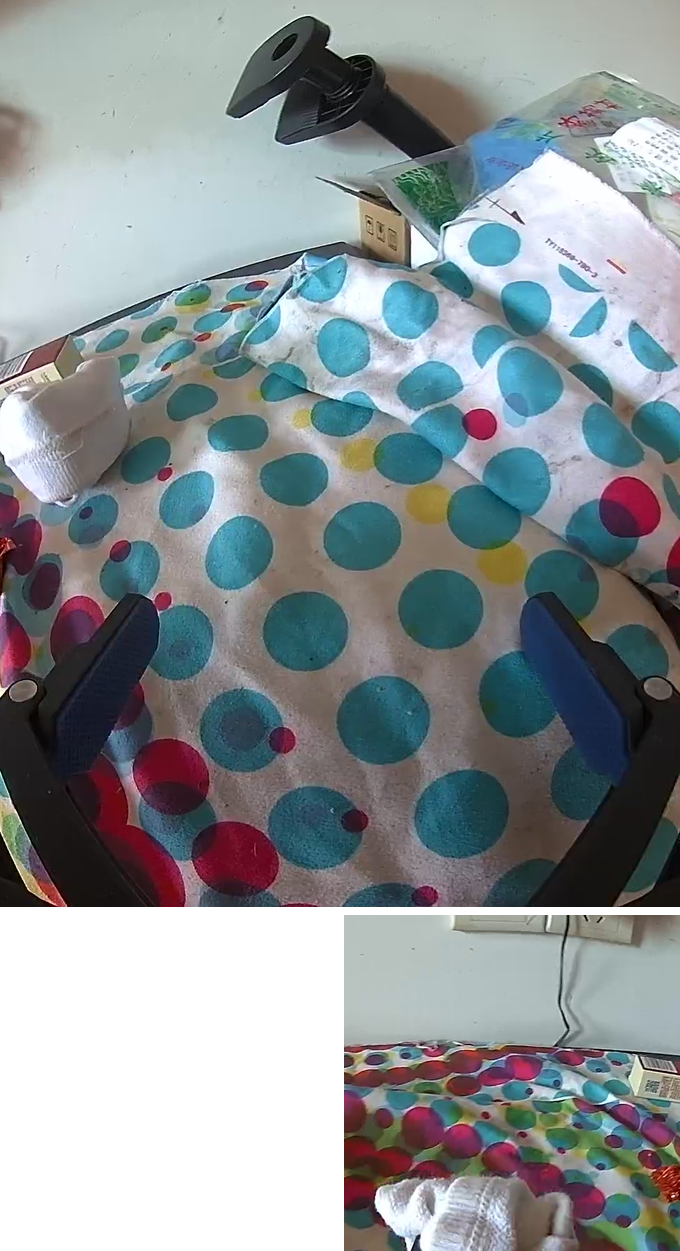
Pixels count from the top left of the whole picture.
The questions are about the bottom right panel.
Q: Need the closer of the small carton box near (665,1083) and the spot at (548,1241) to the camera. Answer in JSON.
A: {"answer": "spot at (548,1241)"}
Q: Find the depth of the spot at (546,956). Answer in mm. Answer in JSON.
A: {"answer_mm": 365}
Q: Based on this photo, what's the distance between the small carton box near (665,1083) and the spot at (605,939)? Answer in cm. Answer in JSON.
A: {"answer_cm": 14.8}
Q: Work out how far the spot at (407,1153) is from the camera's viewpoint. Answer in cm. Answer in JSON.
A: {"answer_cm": 25.9}
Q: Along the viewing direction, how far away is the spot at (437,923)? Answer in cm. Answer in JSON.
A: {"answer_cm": 33.7}
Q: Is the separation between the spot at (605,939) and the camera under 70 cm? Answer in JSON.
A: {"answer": true}
